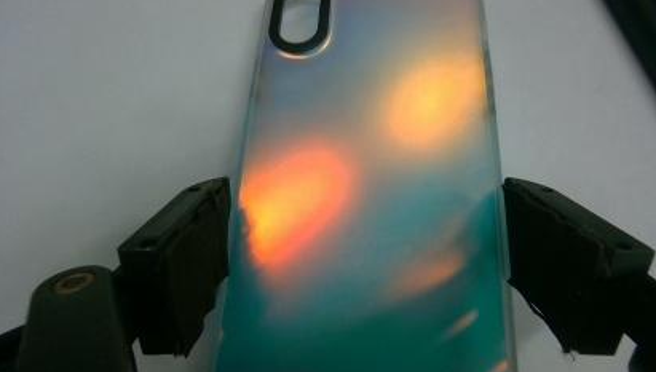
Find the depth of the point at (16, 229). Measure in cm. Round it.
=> 10 centimeters
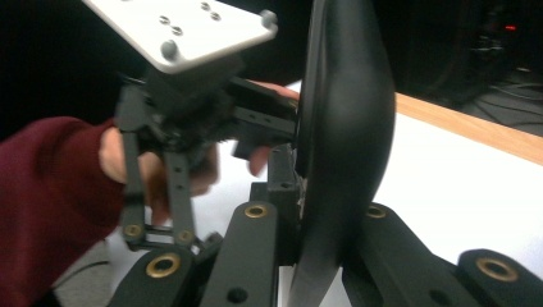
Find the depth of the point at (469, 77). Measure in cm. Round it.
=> 148 centimeters
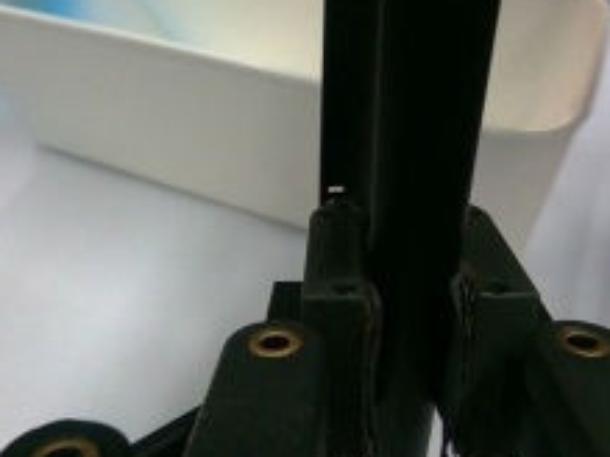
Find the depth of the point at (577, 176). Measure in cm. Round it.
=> 30 centimeters
